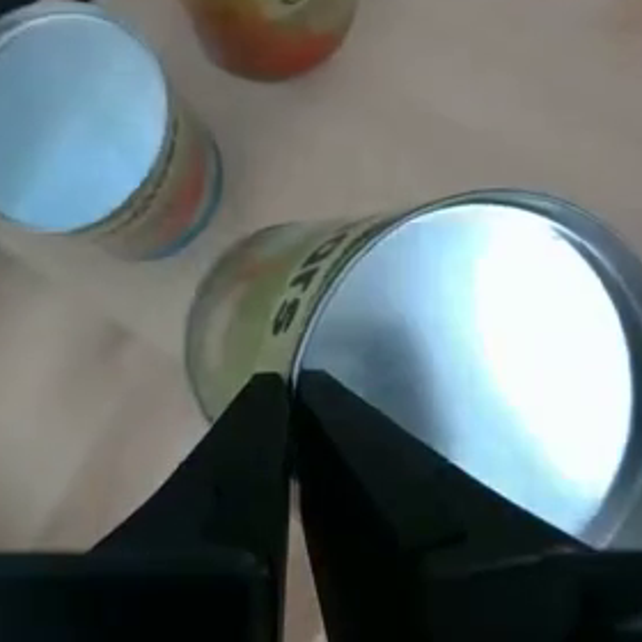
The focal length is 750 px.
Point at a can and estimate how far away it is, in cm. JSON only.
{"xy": [79, 145], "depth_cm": 21.1}
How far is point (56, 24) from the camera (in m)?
0.214
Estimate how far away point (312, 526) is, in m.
0.092
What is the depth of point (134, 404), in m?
0.348
